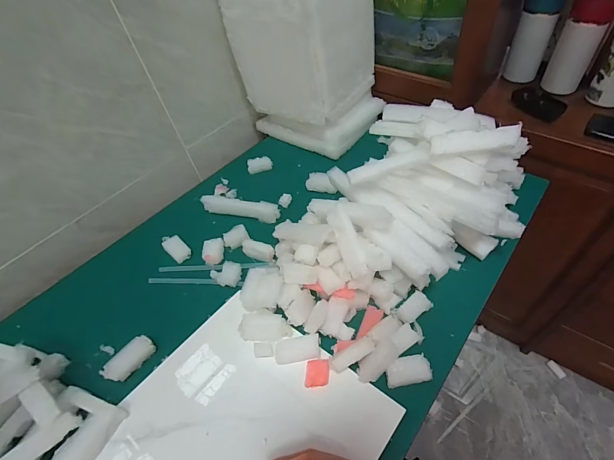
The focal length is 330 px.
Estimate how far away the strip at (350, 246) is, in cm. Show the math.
Endpoints: (334, 206), (362, 278)
Physical size ≈ 11.0 cm
Size in pixels = √((362 - 334)² + (278 - 206)²) = 77 px
Depth = focal length × physical size / size in pixels = 330 × 11.0 / 77 = 47.1 cm
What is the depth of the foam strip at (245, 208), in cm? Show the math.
Endpoints: (200, 200), (280, 214)
Physical size ≈ 15.4 cm
Size in pixels = √((280 - 200)² + (214 - 200)²) = 81 px
Depth = focal length × physical size / size in pixels = 330 × 15.4 / 81 = 62.7 cm
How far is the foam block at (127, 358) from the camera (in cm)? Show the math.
Endpoints: (104, 379), (150, 338)
Physical size ≈ 8.2 cm
Size in pixels = √((150 - 104)² + (379 - 338)²) = 62 px
Depth = focal length × physical size / size in pixels = 330 × 8.2 / 62 = 43.6 cm
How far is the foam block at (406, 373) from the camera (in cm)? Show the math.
Endpoints: (386, 375), (430, 366)
Physical size ≈ 5.8 cm
Size in pixels = √((430 - 386)² + (375 - 366)²) = 45 px
Depth = focal length × physical size / size in pixels = 330 × 5.8 / 45 = 42.5 cm
